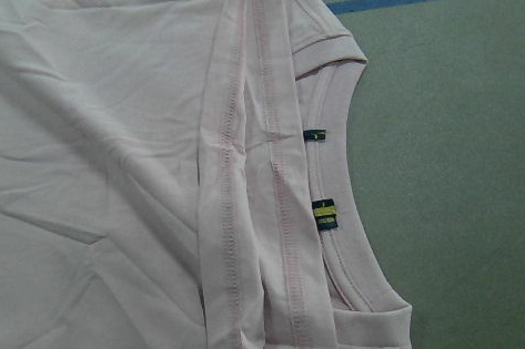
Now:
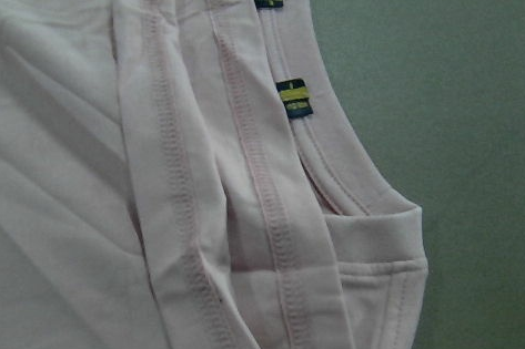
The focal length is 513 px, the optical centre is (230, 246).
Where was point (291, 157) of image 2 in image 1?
[317, 261]
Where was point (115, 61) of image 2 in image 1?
[198, 185]
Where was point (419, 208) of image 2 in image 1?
[409, 307]
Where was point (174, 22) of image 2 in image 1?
[243, 152]
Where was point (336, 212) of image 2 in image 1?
[347, 305]
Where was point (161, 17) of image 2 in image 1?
[233, 149]
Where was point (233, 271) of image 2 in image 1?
[267, 344]
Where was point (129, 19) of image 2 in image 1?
[209, 154]
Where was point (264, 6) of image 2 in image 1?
[310, 138]
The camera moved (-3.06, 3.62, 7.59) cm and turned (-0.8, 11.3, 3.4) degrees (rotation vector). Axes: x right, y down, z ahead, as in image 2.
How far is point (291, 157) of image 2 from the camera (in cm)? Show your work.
Same point in image 1: (317, 261)
Lens distortion: small
Corrected for the turn = (317, 261) rotated by (0.8, -11.3, -3.4) degrees = (216, 252)
Disparity in y = 252 - 157 = 95 px
Pixels from centre = 252 - 246 = 6 px
Depth = (focal length * move down - pixels from centre * move ahead) / disparity = (513 * 3.62 - 6 * 7.59) / 95 = (1857.06 - 45.54) / 95 = 1811.52 / 95 = 19.1 cm
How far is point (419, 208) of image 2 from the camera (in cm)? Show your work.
Same point in image 1: (409, 307)
Lens distortion: small
Corrected for the turn = (409, 307) rotated by (0.8, -11.3, -3.4) degrees = (304, 290)
Disparity in x = 304 - 419 = -115 px
Pixels from centre = 304 - 230 = 74 px
Depth = (focal length * move right - pixels from centre * move ahead) / disparity = (513 * (-3.06) - 74 * 7.59) / (-115) = (-1569.78 - 561.66) / (-115) = -2131.44 / (-115) = 18.5 cm
